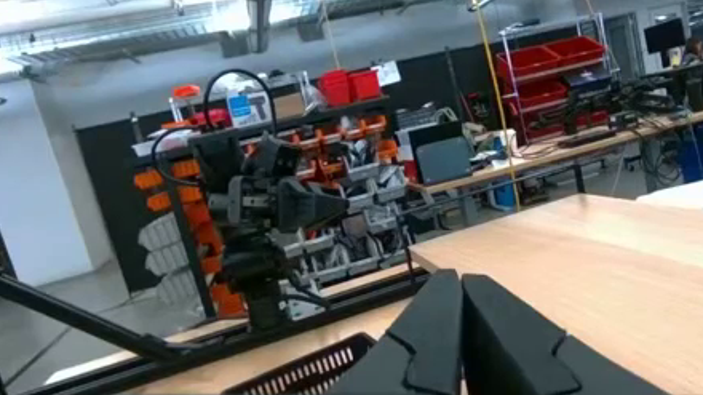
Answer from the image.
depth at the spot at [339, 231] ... 2233 mm.
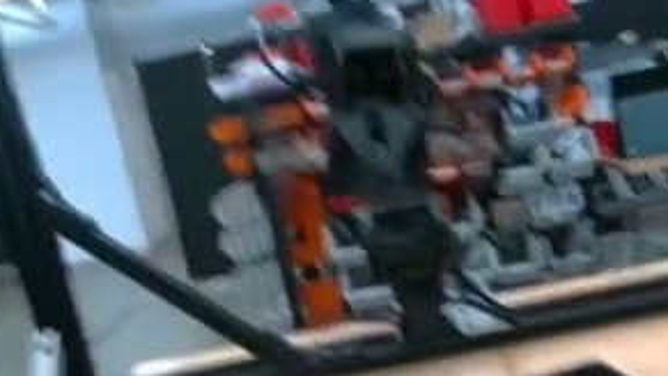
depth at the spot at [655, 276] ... 759 mm.
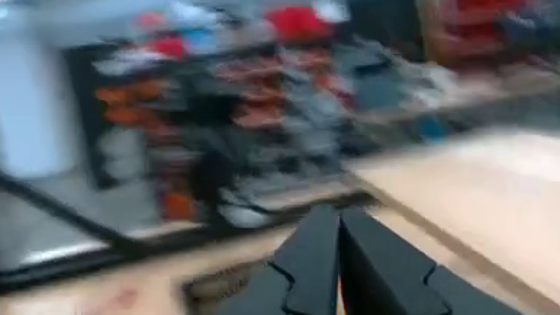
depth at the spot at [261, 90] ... 2189 mm.
